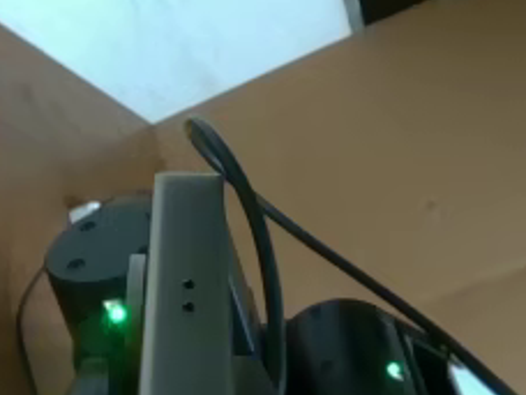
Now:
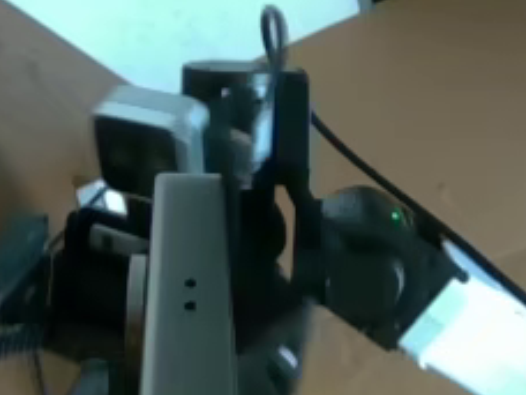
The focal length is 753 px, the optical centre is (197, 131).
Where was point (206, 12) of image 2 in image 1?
[200, 36]
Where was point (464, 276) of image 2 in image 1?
moved
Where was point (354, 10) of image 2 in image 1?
[346, 32]
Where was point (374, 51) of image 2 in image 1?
[369, 72]
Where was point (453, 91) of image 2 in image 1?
[445, 112]
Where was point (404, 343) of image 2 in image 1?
moved
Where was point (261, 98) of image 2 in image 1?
moved
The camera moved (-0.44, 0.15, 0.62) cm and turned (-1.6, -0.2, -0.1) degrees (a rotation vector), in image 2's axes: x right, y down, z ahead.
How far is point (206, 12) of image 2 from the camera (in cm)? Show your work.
Match in image 1: (200, 36)
Lens distortion: small
Without the rotation = (200, 36) rotated by (1.6, 0.2, 0.1) degrees = (203, 15)
Parallax in x = 203 − 206 = -3 px, too small to triangulate
Depth by eye ≈ 99.9 cm
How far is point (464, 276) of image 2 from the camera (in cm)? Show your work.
Match in image 1: it moved, so can't triangulate
Depth by eye ≈ 37.0 cm
